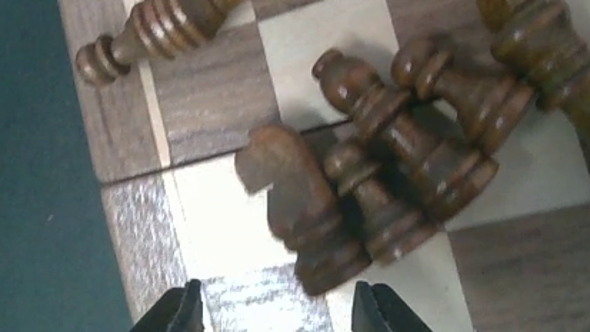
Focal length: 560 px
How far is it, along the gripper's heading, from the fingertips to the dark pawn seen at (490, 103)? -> That'd be 2.6 cm.
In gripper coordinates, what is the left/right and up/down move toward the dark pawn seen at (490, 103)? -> It's 4.0 cm to the right and 2.8 cm up.
